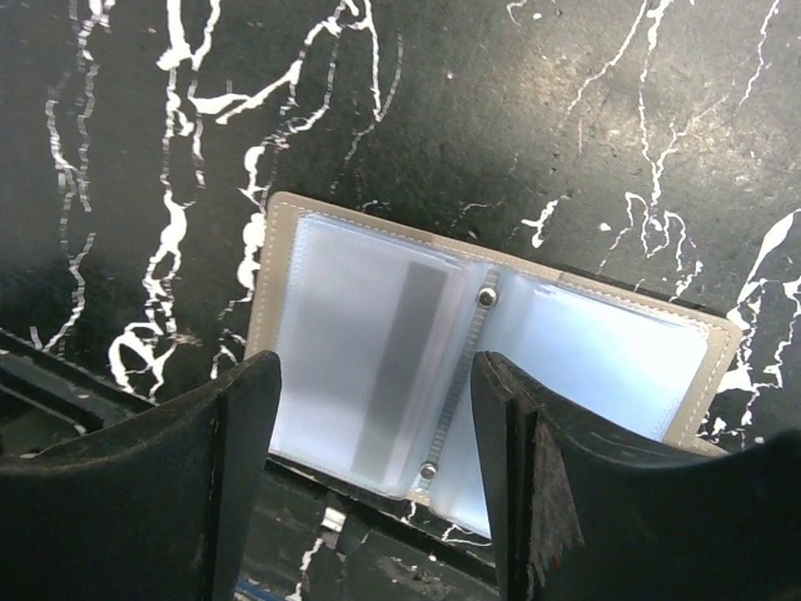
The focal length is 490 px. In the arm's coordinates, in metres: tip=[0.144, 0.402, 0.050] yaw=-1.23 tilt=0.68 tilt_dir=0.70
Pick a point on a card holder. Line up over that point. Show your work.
Card holder: at (377, 312)
Where the gripper would land: (400, 330)
Error right in the image ≈ -0.009 m
Error up in the image ≈ 0.007 m
Image right, in the arm's axes = (cos(yaw), sin(yaw)) = (cos(-1.23), sin(-1.23)) = (0.334, -0.942)
Image up, in the arm's axes = (-sin(yaw), cos(yaw)) = (0.942, 0.334)
Move = error right * image right + error up * image up = -0.009 * (0.334, -0.942) + 0.007 * (0.942, 0.334) = (0.004, 0.011) m
Target = tip + move = (0.144, 0.402) + (0.004, 0.011) = (0.148, 0.413) m
Length of the move = sqrt(0.004^2 + 0.011^2) = 0.012 m
Lined up already (within 0.02 m)? 0.012 < 0.02, so yes
